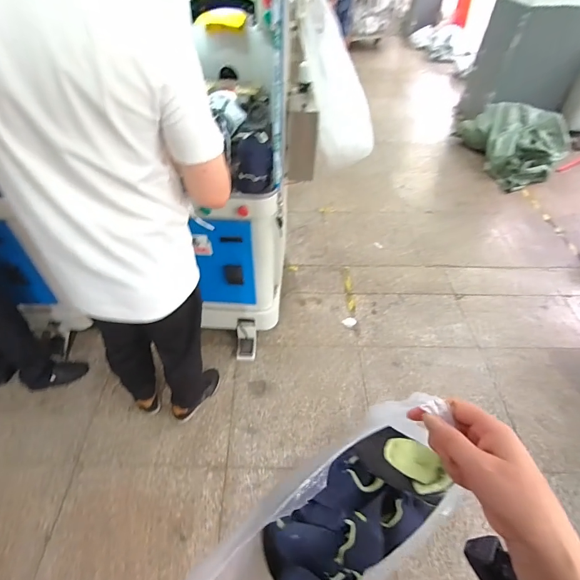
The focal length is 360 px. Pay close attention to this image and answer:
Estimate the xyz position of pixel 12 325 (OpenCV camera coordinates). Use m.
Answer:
(-1.115, 0.144, 1.375)

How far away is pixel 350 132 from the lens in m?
1.575

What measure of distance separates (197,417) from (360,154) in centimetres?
134.9

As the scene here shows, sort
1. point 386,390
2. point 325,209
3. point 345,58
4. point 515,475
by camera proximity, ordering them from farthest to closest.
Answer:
point 325,209 > point 386,390 > point 345,58 > point 515,475

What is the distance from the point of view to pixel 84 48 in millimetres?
542

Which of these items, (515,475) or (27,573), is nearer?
(515,475)

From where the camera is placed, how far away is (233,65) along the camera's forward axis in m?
1.427

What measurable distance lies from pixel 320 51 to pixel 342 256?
1186 millimetres

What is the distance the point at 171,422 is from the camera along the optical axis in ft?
4.860

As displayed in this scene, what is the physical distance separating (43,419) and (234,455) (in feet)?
2.800

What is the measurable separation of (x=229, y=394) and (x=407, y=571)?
939mm

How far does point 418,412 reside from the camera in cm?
34.5

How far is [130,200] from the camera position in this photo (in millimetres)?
706

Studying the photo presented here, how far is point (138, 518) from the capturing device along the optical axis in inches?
47.90

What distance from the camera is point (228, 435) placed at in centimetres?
146.0

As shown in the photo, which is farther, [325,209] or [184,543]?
[325,209]

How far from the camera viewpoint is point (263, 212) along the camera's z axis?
1323mm

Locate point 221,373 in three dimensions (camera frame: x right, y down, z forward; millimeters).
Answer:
(-330, 405, 1673)

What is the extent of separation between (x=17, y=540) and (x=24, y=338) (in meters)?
0.746

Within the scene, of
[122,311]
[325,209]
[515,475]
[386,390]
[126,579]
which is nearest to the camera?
[515,475]

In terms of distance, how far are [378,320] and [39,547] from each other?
1761 mm

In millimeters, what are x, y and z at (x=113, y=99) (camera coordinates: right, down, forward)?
(-285, -304, 587)

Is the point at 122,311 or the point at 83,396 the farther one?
the point at 83,396
